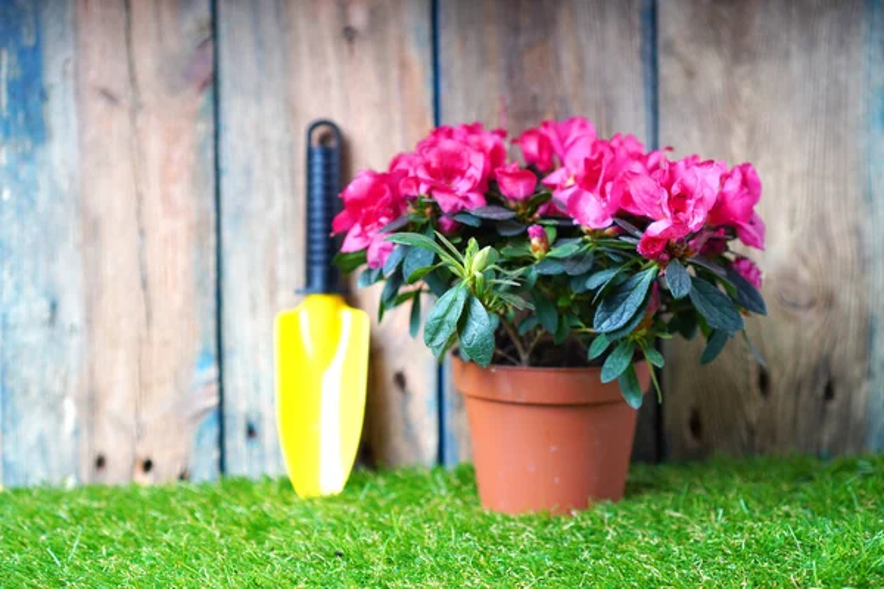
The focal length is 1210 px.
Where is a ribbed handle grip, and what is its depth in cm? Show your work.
Position in the image: (321, 205)
Opposite edges: (320, 292), (323, 121)
Size in pixels = √((323 - 320)² + (292 - 121)²) = 171 px
True size ≈ 13.0 cm
Depth = focal length × true size / size in pixels = 1210 × 13.0 / 171 = 92.0 cm
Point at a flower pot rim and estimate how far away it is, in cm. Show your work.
Position in the image: (538, 385)
Opposite edges: (454, 380), (643, 379)
Size in pixels = √((643 - 454)² + (380 - 379)²) = 189 px
True size ≈ 12.6 cm
Depth = focal length × true size / size in pixels = 1210 × 12.6 / 189 = 80.7 cm
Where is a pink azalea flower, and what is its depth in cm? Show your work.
Position in the image: (370, 214)
Opposite edges: (369, 264), (379, 174)
Size in pixels = √((379 - 369)² + (264 - 174)²) = 91 px
True size ≈ 6.1 cm
Depth = focal length × true size / size in pixels = 1210 × 6.1 / 91 = 81.1 cm
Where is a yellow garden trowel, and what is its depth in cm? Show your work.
Position in the image: (321, 342)
Opposite edges: (316, 495), (324, 121)
Size in pixels = √((324 - 316)² + (495 - 121)²) = 374 px
True size ≈ 28.8 cm
Depth = focal length × true size / size in pixels = 1210 × 28.8 / 374 = 93.2 cm
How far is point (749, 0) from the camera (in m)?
0.95
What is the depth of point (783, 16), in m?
0.95
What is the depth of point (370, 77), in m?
0.95
